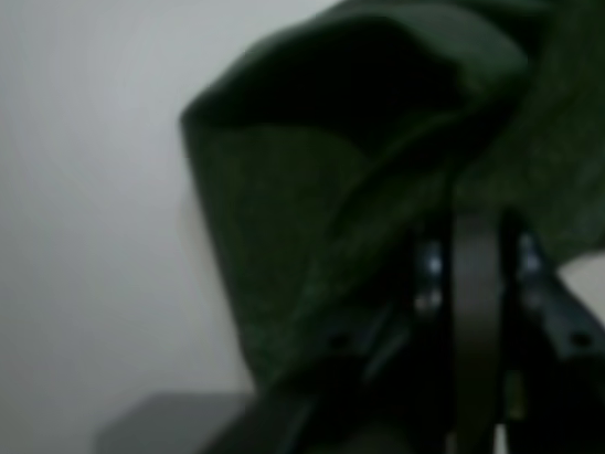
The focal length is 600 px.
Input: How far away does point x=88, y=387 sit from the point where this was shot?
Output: Somewhere near 16 cm.
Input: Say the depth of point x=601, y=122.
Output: 12 cm or so.
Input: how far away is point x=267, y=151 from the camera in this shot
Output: Roughly 14 cm.
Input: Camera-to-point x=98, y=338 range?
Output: Approximately 16 cm.
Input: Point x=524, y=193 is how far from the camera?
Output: Its depth is about 12 cm.
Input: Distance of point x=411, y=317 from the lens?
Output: Estimated at 9 cm.
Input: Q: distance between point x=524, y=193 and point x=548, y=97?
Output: Estimated: 2 cm.
